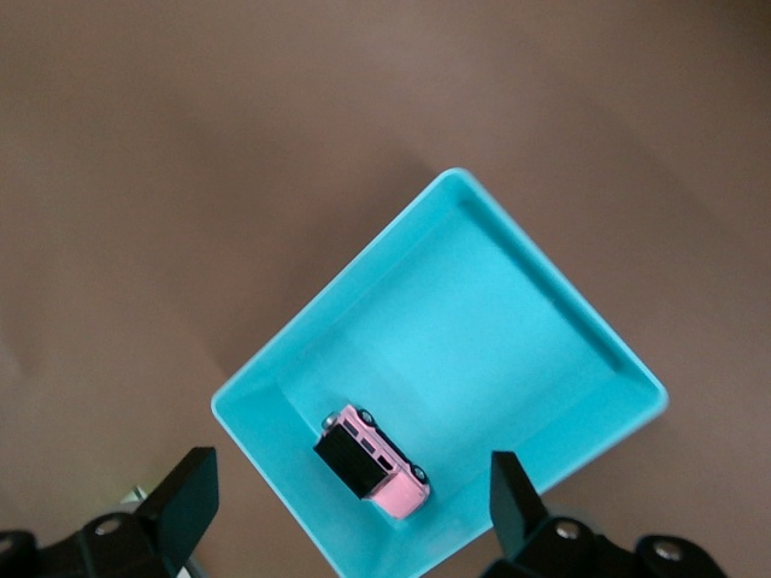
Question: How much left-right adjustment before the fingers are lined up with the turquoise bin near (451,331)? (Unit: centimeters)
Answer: right by 7.7

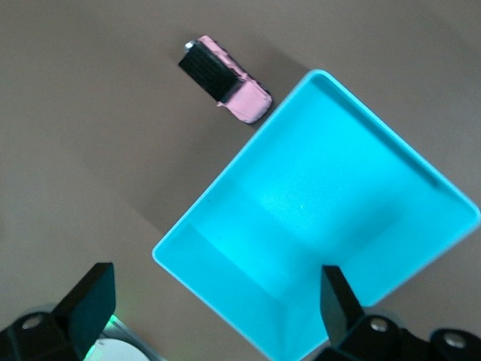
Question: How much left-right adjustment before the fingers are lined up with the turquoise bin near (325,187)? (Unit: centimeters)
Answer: right by 12.1

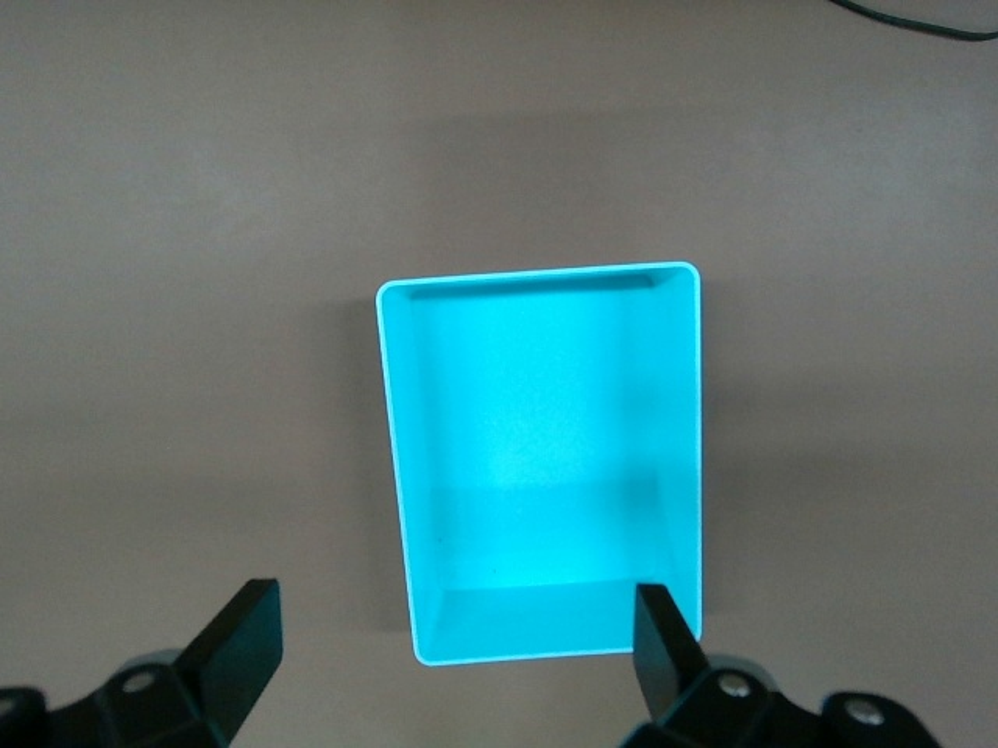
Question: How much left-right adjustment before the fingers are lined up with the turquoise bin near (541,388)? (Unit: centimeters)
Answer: right by 4.9

